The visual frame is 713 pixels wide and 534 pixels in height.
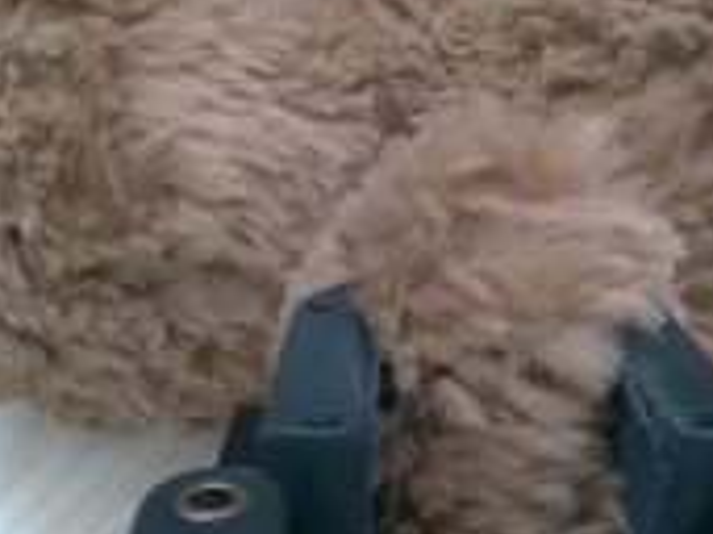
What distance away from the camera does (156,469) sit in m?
0.208

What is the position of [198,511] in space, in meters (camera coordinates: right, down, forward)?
(-0.012, 0.019, 0.071)

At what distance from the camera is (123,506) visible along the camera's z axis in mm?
203

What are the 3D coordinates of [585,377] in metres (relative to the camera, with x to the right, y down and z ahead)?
(0.023, 0.011, 0.088)

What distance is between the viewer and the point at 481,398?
8.9 cm

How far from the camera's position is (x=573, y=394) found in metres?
0.088

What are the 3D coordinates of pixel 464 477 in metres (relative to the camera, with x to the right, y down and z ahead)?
(0.011, 0.021, 0.088)

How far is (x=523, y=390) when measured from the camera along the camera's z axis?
0.289ft

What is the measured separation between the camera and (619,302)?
0.300 feet

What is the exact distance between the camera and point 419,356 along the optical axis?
0.300ft

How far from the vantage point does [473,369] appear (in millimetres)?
90

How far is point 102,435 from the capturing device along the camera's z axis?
213 millimetres
